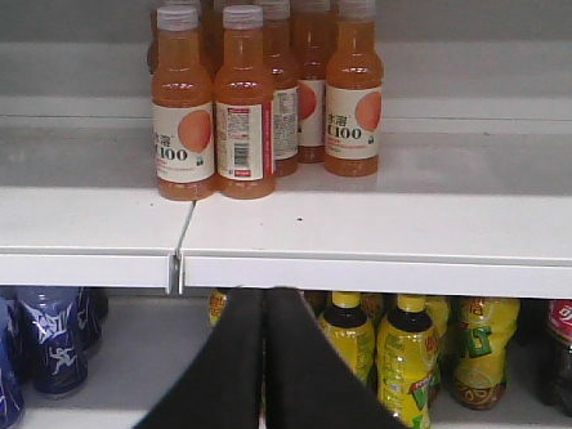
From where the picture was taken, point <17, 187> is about 70 cm away.
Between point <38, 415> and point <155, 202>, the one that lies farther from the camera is point <38, 415>.
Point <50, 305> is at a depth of 78 cm.
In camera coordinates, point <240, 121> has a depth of 64 cm.
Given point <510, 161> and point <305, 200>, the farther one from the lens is point <510, 161>.
